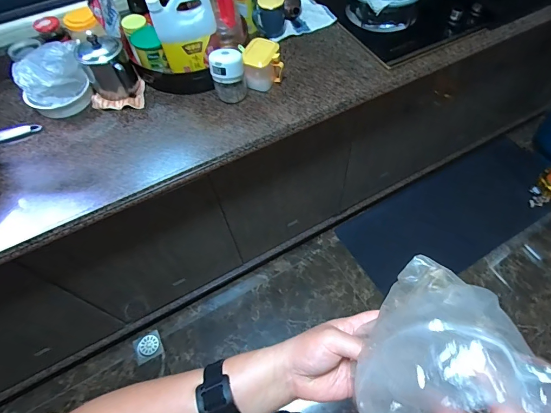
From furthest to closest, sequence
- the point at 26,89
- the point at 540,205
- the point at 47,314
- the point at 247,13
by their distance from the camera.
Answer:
the point at 540,205 → the point at 47,314 → the point at 247,13 → the point at 26,89

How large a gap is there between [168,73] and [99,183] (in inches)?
14.50

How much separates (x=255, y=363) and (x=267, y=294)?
1146 mm

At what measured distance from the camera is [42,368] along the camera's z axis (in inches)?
52.62

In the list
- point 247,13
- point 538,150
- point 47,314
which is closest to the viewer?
point 247,13

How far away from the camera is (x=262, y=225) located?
135.1 centimetres

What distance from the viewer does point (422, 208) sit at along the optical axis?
5.500ft

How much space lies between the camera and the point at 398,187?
5.573 ft

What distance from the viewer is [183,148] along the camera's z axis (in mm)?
915

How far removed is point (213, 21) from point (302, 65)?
0.941 feet

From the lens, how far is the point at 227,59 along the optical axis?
91.2 cm

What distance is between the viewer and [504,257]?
5.011ft

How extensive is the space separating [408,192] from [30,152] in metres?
1.52

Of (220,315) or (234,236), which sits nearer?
(234,236)

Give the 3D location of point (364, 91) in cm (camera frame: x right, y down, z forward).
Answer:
(26.1, -33.1, 100.1)

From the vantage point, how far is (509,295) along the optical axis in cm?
142.3

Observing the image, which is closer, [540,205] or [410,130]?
[410,130]

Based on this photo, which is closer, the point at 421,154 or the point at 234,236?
the point at 234,236

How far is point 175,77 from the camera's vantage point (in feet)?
3.49

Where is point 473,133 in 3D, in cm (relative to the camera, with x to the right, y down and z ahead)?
(105.4, -38.5, 177.9)

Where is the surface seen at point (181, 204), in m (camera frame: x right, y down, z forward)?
(-0.268, -0.004, 1.024)

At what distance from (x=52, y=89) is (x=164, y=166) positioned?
363 millimetres

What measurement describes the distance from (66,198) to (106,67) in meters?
0.37
